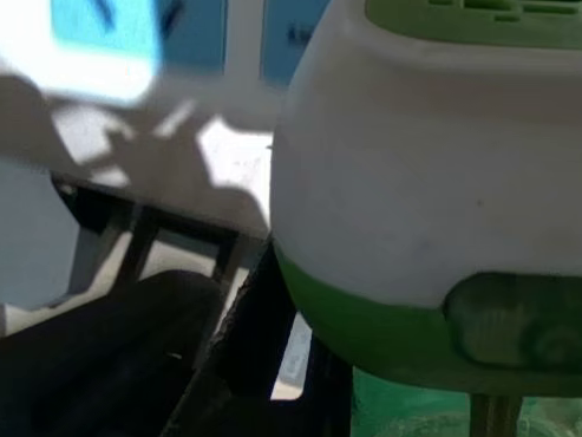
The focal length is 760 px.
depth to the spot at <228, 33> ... 19.4 cm
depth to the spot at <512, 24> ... 7.2 cm
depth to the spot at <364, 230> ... 6.8 cm
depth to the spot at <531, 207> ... 6.4 cm
